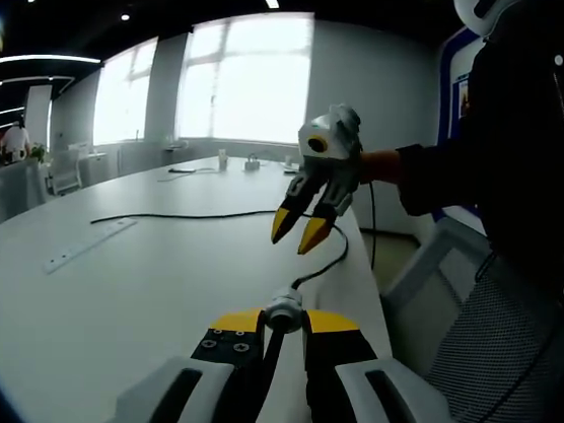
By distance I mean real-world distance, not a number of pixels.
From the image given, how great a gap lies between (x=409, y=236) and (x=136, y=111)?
451.5 centimetres

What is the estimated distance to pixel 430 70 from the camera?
64.88 inches

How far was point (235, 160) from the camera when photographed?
1.78 meters

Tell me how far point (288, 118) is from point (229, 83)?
0.89m

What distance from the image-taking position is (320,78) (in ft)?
6.64

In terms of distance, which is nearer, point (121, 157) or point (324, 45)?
point (324, 45)

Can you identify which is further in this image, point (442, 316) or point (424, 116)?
point (424, 116)

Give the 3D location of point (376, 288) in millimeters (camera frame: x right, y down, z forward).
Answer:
(164, 133, 329)

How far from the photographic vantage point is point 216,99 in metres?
2.37

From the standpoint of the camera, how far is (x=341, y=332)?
8.0 centimetres

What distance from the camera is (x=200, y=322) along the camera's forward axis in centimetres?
23.2

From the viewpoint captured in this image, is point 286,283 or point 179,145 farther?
point 179,145

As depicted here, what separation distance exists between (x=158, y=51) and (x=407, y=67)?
3.42 meters

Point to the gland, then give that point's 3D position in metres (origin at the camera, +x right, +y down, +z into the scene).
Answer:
(285, 311), at (0.002, 0.057, 0.112)

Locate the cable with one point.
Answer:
[336, 261]

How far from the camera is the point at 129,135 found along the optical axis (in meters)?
2.71

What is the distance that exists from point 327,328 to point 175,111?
312.3 cm

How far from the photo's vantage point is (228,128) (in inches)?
97.10

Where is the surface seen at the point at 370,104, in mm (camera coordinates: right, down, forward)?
(966, -1168, 1999)
